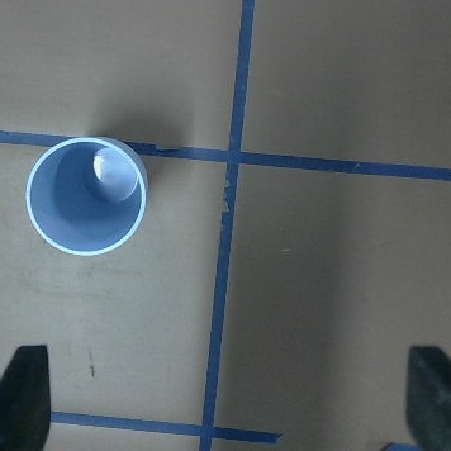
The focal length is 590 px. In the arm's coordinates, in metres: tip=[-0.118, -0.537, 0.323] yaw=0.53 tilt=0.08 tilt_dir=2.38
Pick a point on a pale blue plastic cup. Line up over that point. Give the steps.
Pale blue plastic cup: at (86, 190)
Going straight down, the gripper lands at: (205, 203)
Error right in the picture ≈ -0.098 m
Error up in the picture ≈ 0.015 m
Picture right, in the arm's axes = (cos(yaw), sin(yaw)) = (cos(0.53), sin(0.53)) = (0.863, 0.506)
Picture up, in the arm's axes = (-sin(yaw), cos(yaw)) = (-0.506, 0.863)
Move = error right * picture right + error up * picture up = -0.098 * (0.863, 0.506) + 0.015 * (-0.506, 0.863) = (-0.092, -0.037) m
Target = tip + move = (-0.118, -0.537) + (-0.092, -0.037) = (-0.210, -0.574) m
Distance to move = sqrt((-0.092)^2 + (-0.037)^2) = 0.099 m
Lined up already (within 0.02 m)? 0.099 >= 0.02, so no
